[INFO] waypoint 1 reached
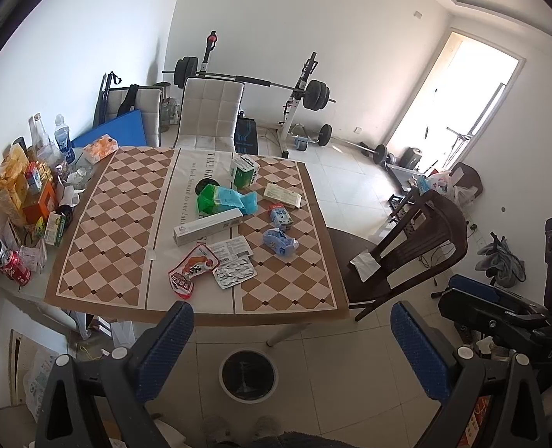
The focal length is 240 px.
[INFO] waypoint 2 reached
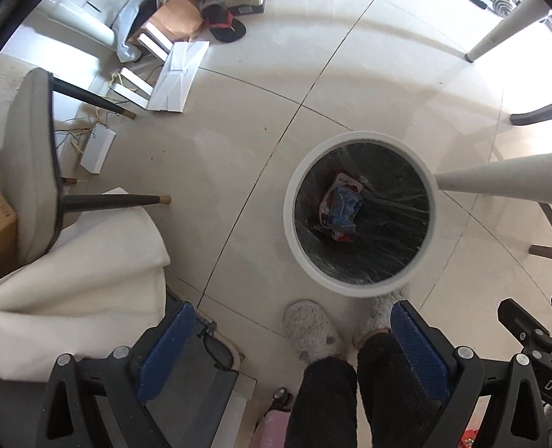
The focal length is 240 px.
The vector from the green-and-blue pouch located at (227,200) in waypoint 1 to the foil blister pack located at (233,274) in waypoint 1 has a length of 238 millimeters.
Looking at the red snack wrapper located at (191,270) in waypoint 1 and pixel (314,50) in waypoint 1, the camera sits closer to the red snack wrapper located at (191,270) in waypoint 1.
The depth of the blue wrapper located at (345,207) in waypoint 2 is 534 millimeters.
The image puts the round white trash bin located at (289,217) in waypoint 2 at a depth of 382 millimeters.
